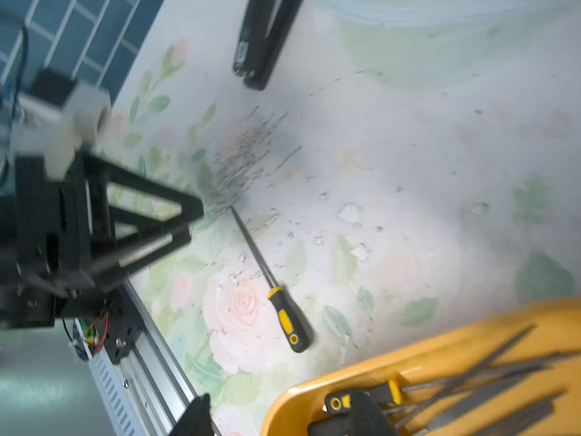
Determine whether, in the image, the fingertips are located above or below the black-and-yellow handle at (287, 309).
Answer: Below.
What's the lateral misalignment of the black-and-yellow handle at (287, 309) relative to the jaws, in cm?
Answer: Right by 1.5 cm.
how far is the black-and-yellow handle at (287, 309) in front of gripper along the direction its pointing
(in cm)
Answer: 16.9 cm.
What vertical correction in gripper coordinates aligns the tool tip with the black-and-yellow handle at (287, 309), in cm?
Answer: Down by 10.6 cm.
